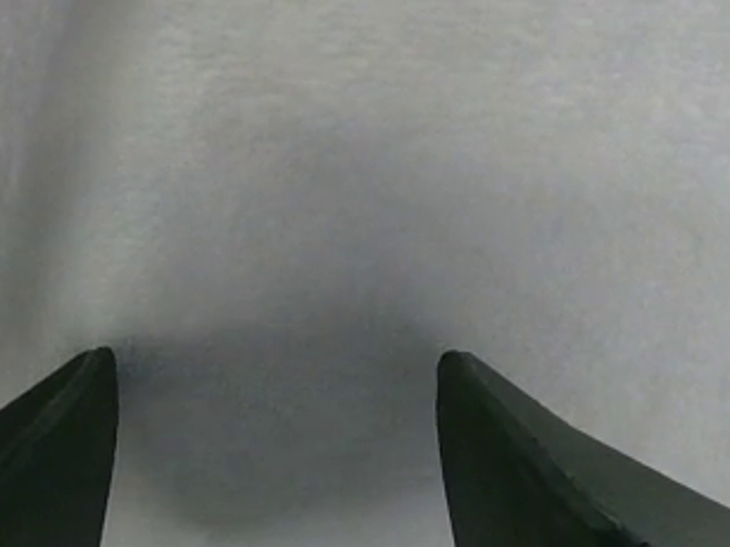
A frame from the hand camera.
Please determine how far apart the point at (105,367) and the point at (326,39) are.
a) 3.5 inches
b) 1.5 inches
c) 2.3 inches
c) 2.3 inches

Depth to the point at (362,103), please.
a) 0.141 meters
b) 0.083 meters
a) 0.141 meters

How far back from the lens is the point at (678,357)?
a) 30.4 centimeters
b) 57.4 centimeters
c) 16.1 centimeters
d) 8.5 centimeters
c) 16.1 centimeters

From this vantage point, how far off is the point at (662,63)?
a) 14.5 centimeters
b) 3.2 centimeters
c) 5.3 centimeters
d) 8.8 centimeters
a) 14.5 centimeters

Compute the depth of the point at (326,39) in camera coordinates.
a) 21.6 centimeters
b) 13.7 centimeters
b) 13.7 centimeters

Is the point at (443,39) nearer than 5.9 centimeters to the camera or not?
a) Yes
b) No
b) No

